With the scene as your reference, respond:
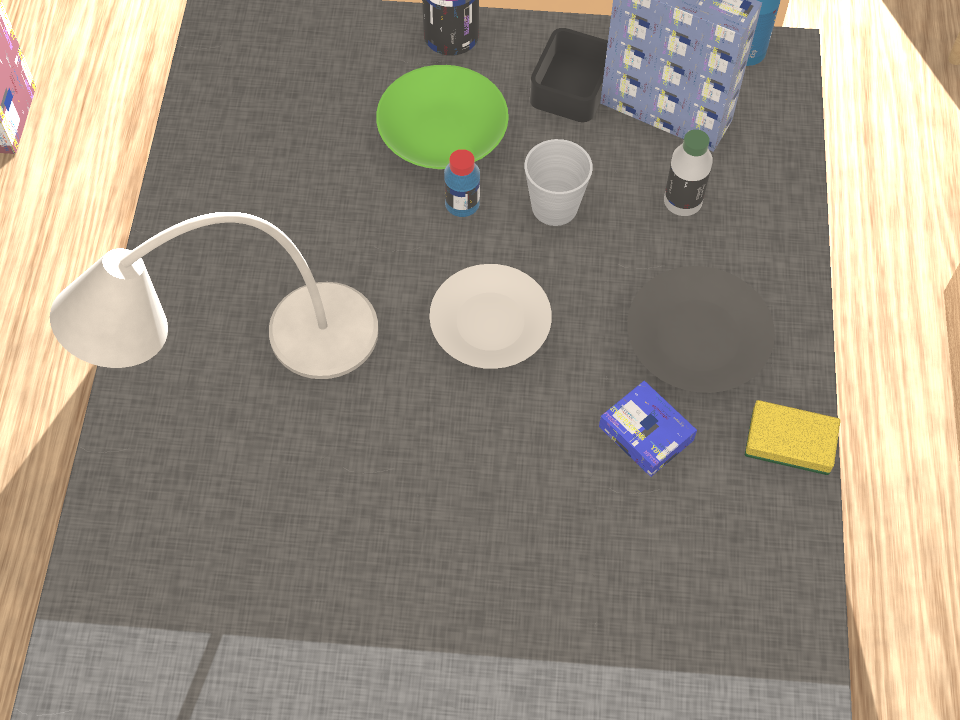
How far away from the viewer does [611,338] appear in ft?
5.487

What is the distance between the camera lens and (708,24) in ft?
5.354

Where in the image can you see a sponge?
[792,437]

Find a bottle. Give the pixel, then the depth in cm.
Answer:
[462, 184], 170.0 cm

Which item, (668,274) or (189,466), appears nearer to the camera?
(189,466)

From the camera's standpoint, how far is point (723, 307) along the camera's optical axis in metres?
1.689

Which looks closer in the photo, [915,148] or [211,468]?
[211,468]

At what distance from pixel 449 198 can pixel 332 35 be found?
333mm

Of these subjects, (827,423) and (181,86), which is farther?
(181,86)

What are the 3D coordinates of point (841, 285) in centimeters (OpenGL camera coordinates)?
(63.3, 13.1, -247.0)

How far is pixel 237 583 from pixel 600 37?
885mm

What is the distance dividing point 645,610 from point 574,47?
77.4cm

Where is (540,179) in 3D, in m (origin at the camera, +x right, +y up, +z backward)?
(0.075, 0.224, -1.752)

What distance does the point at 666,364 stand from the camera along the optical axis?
5.397ft

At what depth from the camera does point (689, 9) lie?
1637mm

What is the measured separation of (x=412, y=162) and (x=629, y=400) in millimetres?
417

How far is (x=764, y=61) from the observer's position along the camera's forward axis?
6.178ft

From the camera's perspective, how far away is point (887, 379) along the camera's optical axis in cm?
237.9

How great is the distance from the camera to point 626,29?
5.605 ft
